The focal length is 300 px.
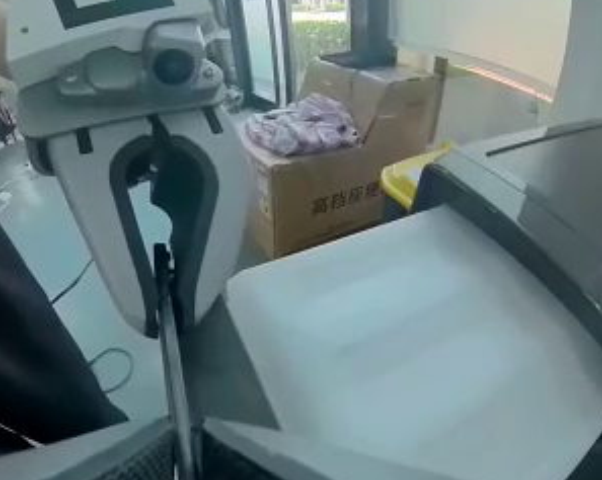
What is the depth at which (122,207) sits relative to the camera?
0.114m

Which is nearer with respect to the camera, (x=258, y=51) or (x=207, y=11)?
(x=207, y=11)

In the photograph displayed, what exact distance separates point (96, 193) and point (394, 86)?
113.2 cm

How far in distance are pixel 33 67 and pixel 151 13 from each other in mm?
56

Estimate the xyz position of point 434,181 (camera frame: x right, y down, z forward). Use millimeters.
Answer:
(103, -45, 242)

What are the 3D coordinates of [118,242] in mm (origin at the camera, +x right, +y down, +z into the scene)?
(-73, 0, 109)

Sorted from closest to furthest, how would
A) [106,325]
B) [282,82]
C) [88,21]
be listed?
[88,21], [106,325], [282,82]

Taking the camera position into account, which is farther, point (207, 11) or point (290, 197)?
point (290, 197)

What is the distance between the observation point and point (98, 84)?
104 mm

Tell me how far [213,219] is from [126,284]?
4.8 centimetres

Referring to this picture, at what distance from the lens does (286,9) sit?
74.33 inches

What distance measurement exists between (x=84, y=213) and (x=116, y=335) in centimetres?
117.4

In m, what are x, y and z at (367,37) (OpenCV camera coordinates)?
(0.362, -0.936, 1.382)

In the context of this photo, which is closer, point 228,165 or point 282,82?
point 228,165

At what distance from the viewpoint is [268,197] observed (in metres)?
1.069

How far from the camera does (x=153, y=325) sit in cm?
11.1

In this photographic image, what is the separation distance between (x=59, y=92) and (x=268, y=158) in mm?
928

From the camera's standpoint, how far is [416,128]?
118.2 cm

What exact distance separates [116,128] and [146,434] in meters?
0.129

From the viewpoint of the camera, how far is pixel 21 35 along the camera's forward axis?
2.97 inches

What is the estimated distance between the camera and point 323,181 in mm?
1102

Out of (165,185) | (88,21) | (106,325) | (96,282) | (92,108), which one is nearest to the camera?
(88,21)

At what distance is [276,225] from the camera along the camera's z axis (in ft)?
3.694
